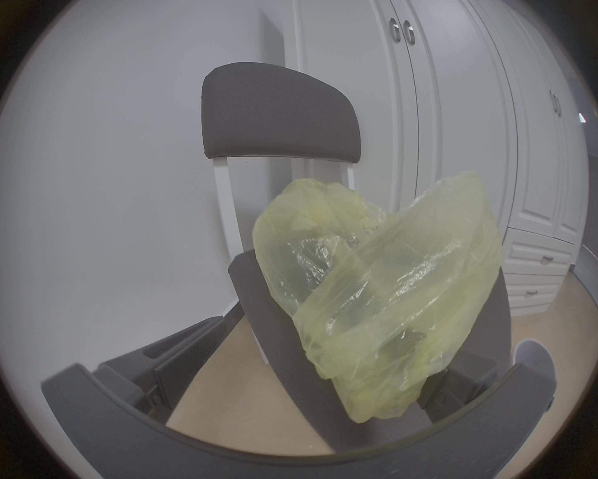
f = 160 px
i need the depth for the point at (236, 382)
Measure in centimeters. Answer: That's 39.0 cm.
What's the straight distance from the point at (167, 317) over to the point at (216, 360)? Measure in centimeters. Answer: Close to 25.5 cm.
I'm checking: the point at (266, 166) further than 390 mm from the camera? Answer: yes
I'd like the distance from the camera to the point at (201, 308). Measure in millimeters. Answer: 460 mm, roughly.
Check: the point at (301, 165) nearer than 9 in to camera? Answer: no
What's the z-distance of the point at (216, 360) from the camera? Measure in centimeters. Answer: 45.9 cm.
